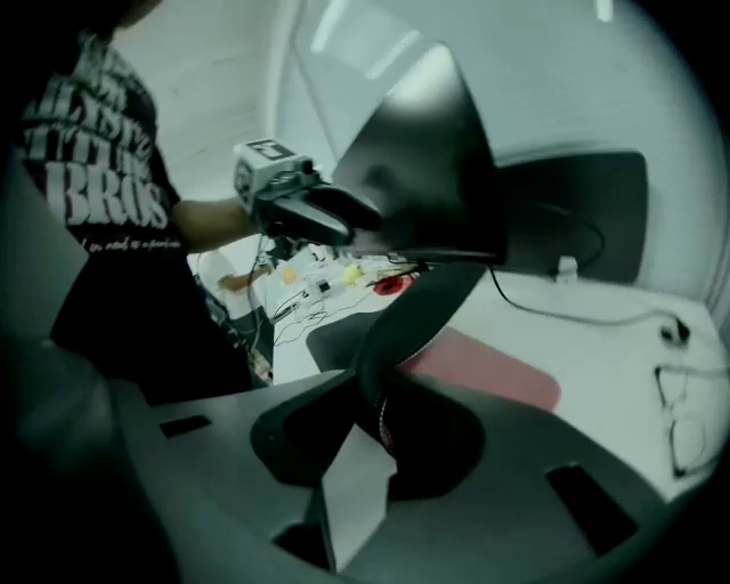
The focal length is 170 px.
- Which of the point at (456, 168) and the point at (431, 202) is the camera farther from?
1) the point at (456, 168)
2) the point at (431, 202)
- 2
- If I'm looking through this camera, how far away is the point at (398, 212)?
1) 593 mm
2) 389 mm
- 2
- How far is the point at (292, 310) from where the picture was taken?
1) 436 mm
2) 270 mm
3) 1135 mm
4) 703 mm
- 4
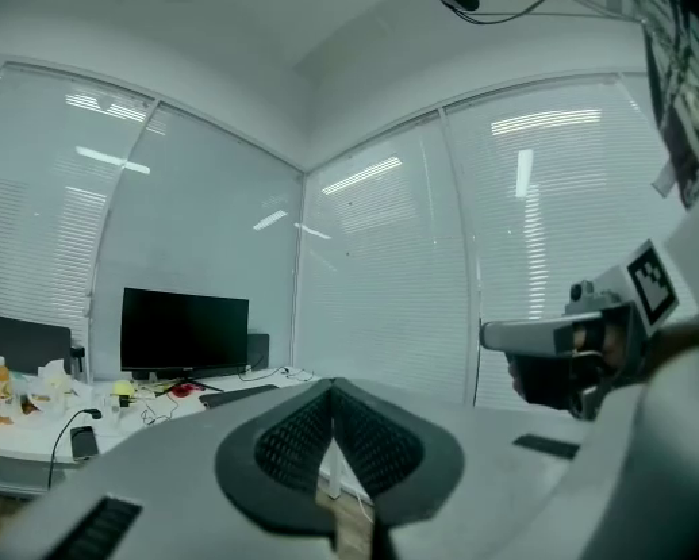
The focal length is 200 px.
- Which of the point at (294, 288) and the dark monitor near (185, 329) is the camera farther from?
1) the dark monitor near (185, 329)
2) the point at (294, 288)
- 2
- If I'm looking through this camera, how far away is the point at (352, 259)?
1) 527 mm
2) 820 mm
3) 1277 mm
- 3
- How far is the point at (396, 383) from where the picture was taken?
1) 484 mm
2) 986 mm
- 2
